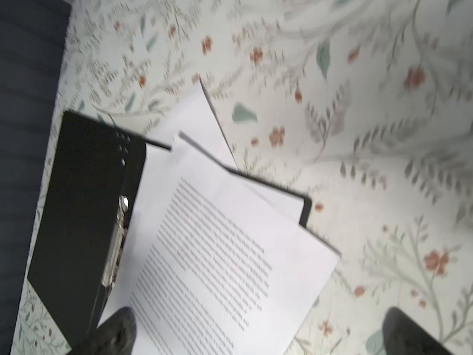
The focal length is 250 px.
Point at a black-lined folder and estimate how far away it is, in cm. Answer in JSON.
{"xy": [99, 160], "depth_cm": 37.2}
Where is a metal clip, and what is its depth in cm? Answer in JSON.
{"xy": [119, 229], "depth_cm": 30.4}
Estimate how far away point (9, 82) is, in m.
0.468
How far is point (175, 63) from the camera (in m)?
0.306
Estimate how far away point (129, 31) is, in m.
0.368
